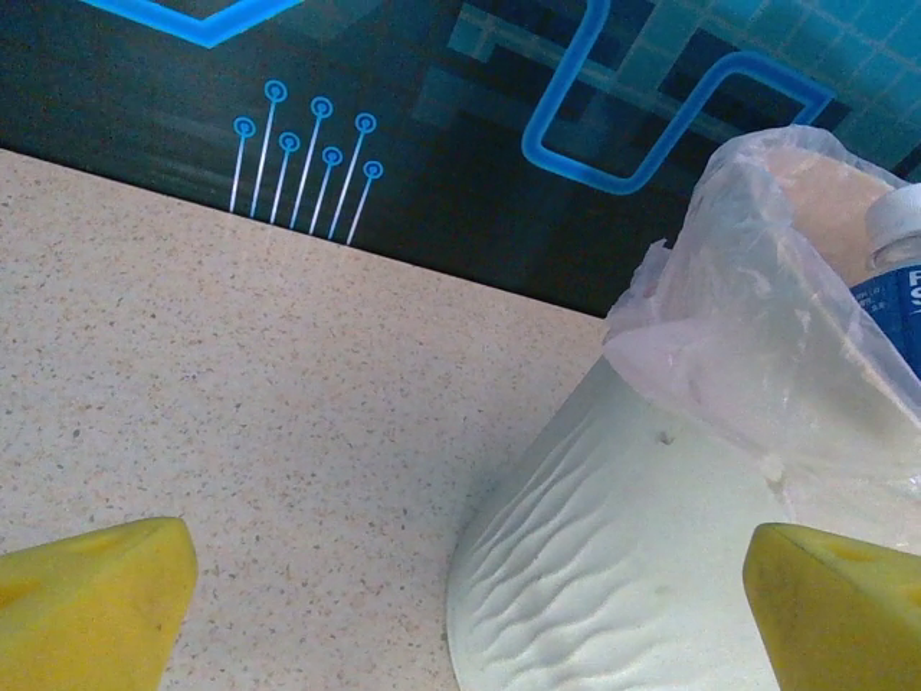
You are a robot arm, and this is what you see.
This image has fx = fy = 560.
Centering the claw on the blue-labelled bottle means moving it 15.0 centimeters to the right and 2.6 centimeters up.
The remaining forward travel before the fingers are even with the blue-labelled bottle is 12.9 centimeters.
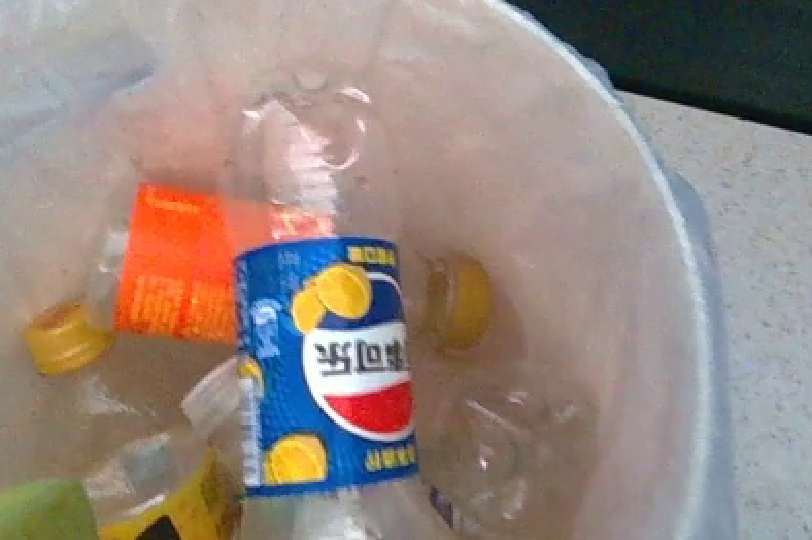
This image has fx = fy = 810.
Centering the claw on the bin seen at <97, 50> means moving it 12.9 centimeters to the left and 0.4 centimeters up.
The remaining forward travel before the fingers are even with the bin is 19.6 centimeters.
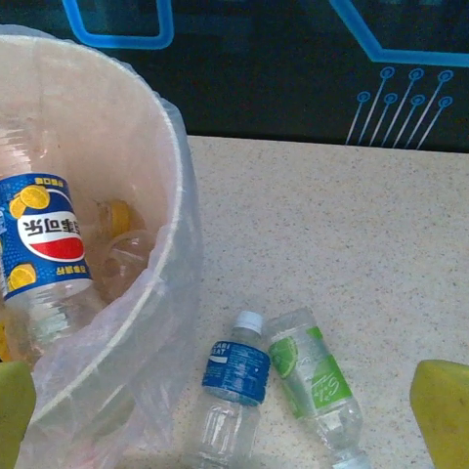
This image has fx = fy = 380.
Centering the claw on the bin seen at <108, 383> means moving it 4.5 centimeters to the left and 4.9 centimeters down.
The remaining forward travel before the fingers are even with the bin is 4.5 centimeters.
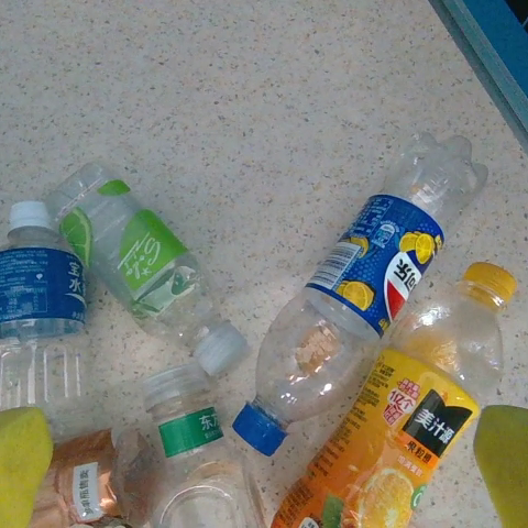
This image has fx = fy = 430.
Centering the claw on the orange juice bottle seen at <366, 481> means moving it 5.6 centimeters to the right and 12.3 centimeters down.
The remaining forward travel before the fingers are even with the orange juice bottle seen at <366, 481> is 8.0 centimeters.
